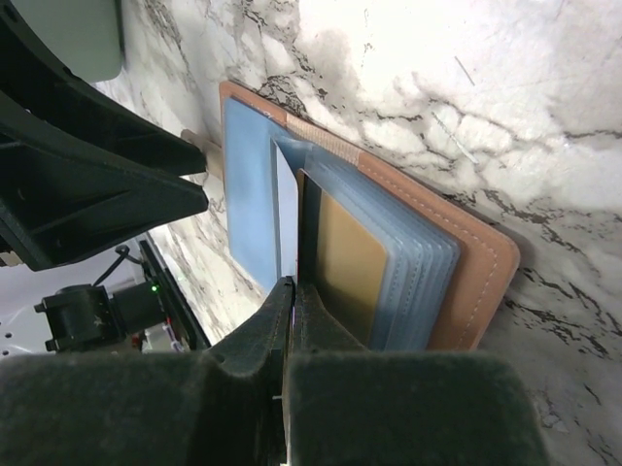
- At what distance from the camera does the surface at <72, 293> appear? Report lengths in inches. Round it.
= 18
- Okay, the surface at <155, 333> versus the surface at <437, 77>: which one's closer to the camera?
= surface at <437, 77>
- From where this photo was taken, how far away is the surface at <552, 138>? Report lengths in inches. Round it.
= 3
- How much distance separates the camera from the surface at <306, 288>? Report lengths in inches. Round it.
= 5
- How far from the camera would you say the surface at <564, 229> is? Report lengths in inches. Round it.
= 3
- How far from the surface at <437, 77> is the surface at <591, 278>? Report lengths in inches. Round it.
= 2
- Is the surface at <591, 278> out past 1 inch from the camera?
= Yes
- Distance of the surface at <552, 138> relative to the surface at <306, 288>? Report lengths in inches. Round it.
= 3
